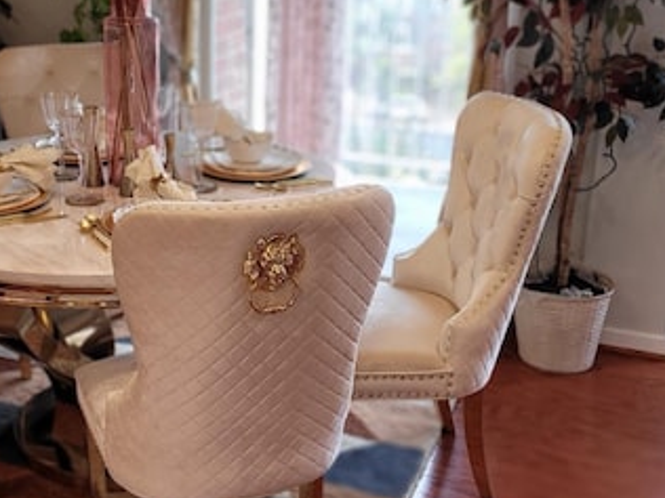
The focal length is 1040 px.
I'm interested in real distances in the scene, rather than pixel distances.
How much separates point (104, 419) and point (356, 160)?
8.35 ft

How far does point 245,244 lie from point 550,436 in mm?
1632

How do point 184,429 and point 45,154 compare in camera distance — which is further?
point 45,154

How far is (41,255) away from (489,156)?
3.51 feet

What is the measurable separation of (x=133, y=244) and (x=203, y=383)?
30 cm

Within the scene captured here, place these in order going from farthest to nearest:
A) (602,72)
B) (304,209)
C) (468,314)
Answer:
(602,72) → (468,314) → (304,209)

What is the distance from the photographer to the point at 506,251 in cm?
227

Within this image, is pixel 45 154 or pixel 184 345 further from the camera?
pixel 45 154

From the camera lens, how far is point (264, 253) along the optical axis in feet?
5.39

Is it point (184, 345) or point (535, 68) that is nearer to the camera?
point (184, 345)

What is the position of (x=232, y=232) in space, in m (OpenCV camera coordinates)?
(-0.15, -0.03, 1.59)

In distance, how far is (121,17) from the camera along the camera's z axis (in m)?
2.38

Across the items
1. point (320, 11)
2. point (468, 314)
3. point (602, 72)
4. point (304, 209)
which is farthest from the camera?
point (320, 11)

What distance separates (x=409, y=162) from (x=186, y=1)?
118 cm

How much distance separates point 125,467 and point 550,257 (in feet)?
6.62

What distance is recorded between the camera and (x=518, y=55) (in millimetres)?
3408

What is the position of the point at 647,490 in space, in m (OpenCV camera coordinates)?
(0.79, 0.61, 2.72)

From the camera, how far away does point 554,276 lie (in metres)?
3.43

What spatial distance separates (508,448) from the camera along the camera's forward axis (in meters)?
2.89

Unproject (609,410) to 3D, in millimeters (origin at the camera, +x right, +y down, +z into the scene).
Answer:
(801, 474, 3137)

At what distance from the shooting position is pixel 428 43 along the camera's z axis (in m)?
4.10

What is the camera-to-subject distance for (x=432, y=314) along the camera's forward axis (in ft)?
8.23

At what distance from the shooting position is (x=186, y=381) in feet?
5.75
